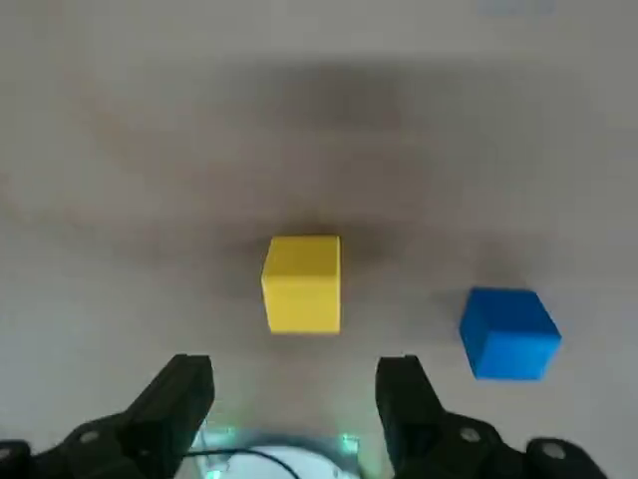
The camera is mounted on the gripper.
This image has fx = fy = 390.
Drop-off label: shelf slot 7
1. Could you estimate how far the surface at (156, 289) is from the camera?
The photo places the surface at (156, 289) at a depth of 31.7 centimeters.
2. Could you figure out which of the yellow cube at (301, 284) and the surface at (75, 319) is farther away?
Of the yellow cube at (301, 284) and the surface at (75, 319), the one sitting further away is the surface at (75, 319).
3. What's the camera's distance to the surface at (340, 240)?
The depth of the surface at (340, 240) is 28.2 centimeters.
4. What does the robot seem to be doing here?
It seems to be getting ready to pick up a block with its open gripper.
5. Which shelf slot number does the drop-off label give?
Slot 7
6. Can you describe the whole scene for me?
Two plain coloured blocks, one yellow and one blue, rest on a pale surface with soft shadows. Two black gripper fingers reach in from the bottom edge, with a thin dark cable and some greenish lights between them.
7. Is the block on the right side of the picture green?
No, the block on the right is blue.
